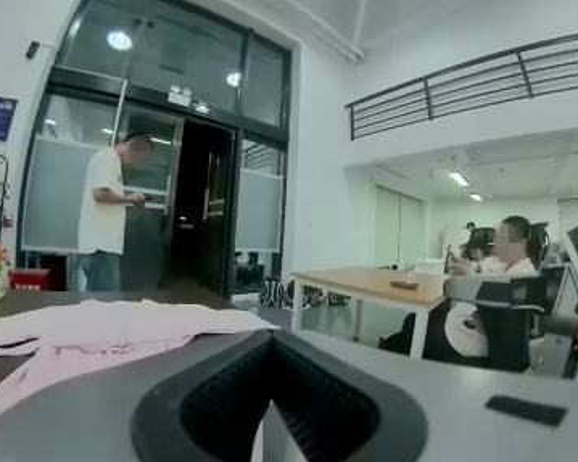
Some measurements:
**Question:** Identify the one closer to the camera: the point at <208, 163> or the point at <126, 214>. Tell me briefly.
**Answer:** The point at <126, 214> is nearer.

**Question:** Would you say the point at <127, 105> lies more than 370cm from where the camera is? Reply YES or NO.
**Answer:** NO.

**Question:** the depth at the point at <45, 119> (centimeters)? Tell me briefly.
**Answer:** Close to 179cm.

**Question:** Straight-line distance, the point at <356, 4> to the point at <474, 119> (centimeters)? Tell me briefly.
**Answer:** I get 281cm.

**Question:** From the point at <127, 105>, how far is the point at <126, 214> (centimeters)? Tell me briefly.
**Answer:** About 135cm, straight-line.

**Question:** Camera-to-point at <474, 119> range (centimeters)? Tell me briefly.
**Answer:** 282cm, roughly.

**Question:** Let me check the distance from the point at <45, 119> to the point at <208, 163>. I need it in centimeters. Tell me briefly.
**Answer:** About 231cm.

